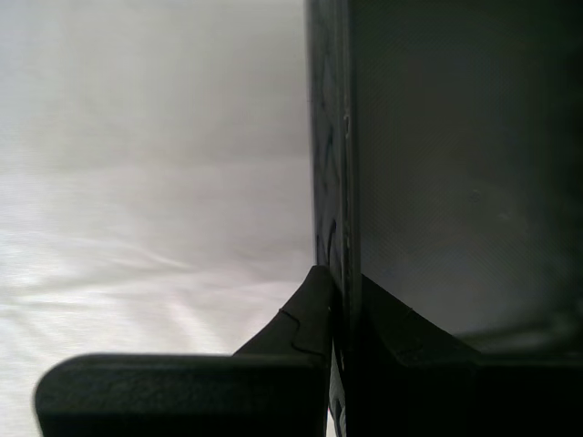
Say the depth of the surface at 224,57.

17.8 cm

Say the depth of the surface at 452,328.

17.7 cm

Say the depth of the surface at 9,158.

16.2 cm

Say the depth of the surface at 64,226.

16.9 cm

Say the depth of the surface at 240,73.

18.1 cm

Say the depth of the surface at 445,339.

6.2 cm

